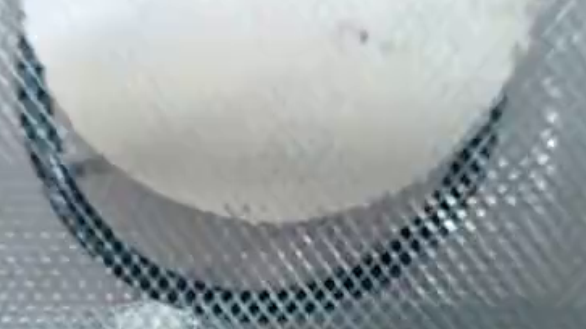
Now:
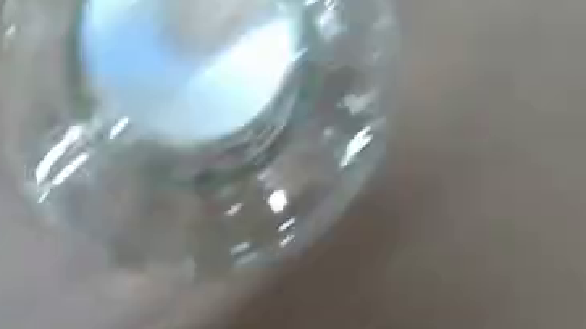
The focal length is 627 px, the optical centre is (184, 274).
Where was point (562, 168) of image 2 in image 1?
out of view
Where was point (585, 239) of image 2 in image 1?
out of view
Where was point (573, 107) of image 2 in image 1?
out of view
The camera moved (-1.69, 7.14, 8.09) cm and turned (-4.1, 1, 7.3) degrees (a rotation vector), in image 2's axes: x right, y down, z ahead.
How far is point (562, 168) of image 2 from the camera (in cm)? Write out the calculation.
Same point in image 1: out of view, so can't triangulate
Depth by eye ≈ 16.7 cm
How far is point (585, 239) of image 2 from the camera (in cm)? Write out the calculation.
Same point in image 1: out of view, so can't triangulate
Depth by eye ≈ 17.1 cm
